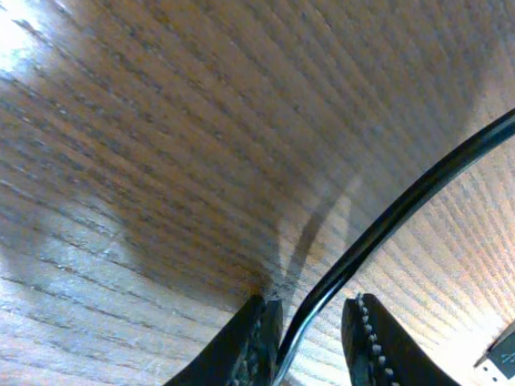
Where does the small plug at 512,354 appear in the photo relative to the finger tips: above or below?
In the photo, the small plug at 512,354 is below the finger tips.
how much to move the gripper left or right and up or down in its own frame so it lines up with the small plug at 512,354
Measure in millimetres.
You'd move 106mm right and 87mm down.
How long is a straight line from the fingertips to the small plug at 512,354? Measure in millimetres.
My estimate: 149mm.
